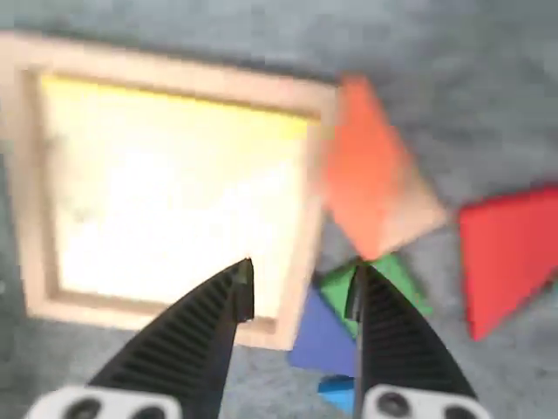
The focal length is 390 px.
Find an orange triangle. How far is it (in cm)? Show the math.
Location: (363, 175)
Opposite edges: (321, 196), (403, 144)
Size in the image = √((403 - 321)² + (196 - 144)²) = 97 px
True size ≈ 3.8 cm
Depth = focal length × true size / size in the image = 390 × 3.8 / 97 = 15.3 cm
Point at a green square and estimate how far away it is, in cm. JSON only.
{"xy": [398, 274], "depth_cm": 17.2}
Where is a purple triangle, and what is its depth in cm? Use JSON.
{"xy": [323, 341], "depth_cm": 18.4}
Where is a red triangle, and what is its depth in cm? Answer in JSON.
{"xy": [510, 253], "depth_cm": 16.6}
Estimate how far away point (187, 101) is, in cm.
14.3
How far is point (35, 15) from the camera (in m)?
0.142
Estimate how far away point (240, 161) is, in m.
0.154
